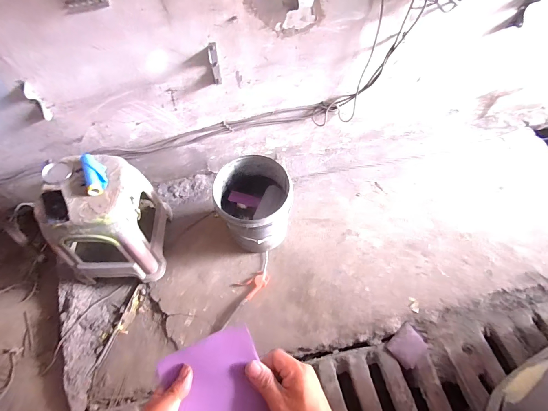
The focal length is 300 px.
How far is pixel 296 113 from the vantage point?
1393 mm

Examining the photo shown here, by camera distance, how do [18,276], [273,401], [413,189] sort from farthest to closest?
[413,189] > [18,276] > [273,401]

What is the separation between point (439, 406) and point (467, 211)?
2.996ft

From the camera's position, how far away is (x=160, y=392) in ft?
1.088

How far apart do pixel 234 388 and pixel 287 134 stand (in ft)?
4.233

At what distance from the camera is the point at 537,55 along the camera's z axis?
162.8 cm

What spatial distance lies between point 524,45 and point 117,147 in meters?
2.100

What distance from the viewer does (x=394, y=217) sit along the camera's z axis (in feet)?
4.969

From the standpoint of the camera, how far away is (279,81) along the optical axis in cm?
121.9

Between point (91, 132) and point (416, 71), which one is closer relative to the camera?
point (91, 132)

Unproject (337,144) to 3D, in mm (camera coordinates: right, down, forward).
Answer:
(348, -344, 1677)

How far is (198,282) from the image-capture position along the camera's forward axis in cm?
133.3

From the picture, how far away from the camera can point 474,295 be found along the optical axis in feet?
4.353

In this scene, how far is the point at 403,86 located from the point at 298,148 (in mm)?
573

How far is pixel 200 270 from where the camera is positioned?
1361 mm

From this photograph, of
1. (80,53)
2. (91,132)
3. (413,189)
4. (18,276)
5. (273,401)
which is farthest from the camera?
(413,189)

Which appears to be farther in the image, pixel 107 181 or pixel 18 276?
pixel 18 276

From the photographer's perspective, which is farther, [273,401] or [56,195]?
[56,195]

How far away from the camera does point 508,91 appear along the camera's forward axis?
1678 millimetres

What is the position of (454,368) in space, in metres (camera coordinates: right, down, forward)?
(0.688, 0.623, 1.200)

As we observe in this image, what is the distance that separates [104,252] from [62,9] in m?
0.964

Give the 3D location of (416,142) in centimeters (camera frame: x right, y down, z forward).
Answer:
(78.2, -35.1, 169.1)

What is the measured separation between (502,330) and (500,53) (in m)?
1.323
